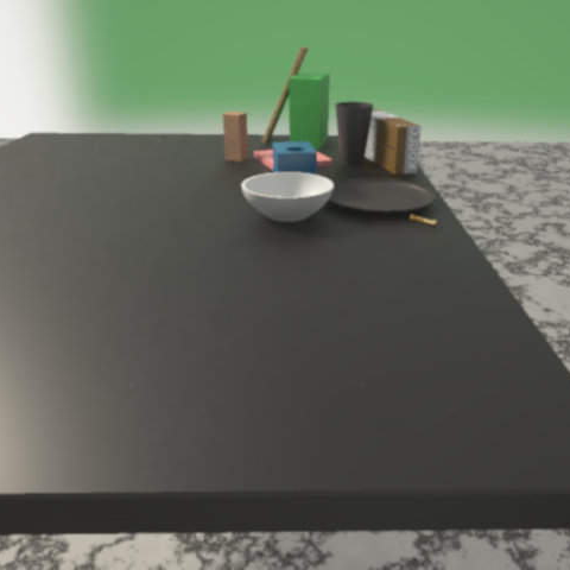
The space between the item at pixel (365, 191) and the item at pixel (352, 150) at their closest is 11.0 cm.
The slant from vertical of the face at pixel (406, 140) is 0°.
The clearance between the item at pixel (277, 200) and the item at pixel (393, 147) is 19.5 cm.
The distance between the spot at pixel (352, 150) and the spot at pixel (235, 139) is 18.8 cm.
